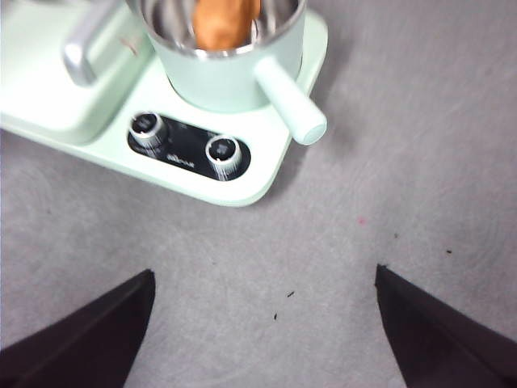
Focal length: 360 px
Q: What does the arm have to do, in the gripper's frame, to bring its fingertips to the orange-brown potato seen at x=221, y=22?
(A) 40 millimetres to the right, 96 millimetres up, 264 millimetres forward (B) 40 millimetres to the left, 96 millimetres down, 264 millimetres forward (C) 40 millimetres to the right, 96 millimetres down, 264 millimetres forward (D) 40 millimetres to the left, 96 millimetres up, 264 millimetres forward
A: D
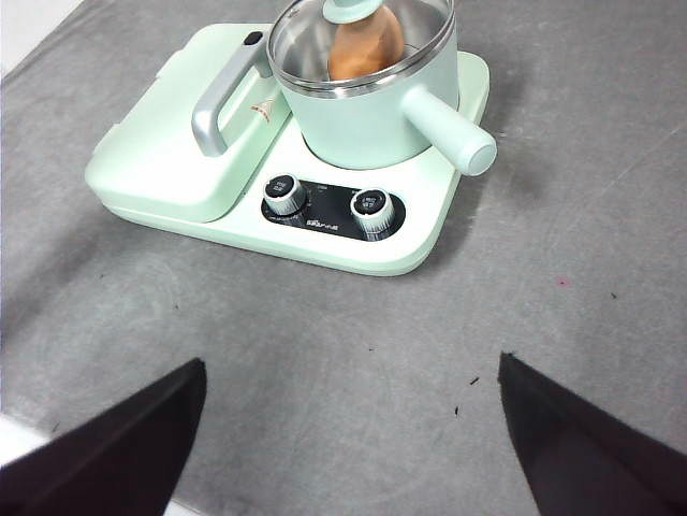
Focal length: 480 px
Q: What does the arm have to do, in the gripper's frame, to bring its fingertips to the lid seen at x=302, y=37?
(A) 43 millimetres to the right, 96 millimetres up, 351 millimetres forward (B) 43 millimetres to the left, 96 millimetres up, 351 millimetres forward (C) 43 millimetres to the left, 96 millimetres down, 351 millimetres forward (D) 43 millimetres to the right, 96 millimetres down, 351 millimetres forward
A: B
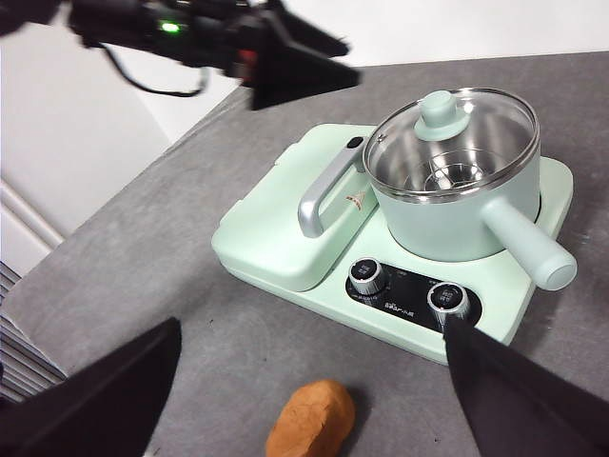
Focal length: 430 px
Q: What does the arm have to do, in the gripper's frame, to bring its fingertips to the lid seen at x=455, y=143?
(A) 128 millimetres to the right, 2 millimetres up, 283 millimetres forward (B) 128 millimetres to the left, 2 millimetres up, 283 millimetres forward
A: A
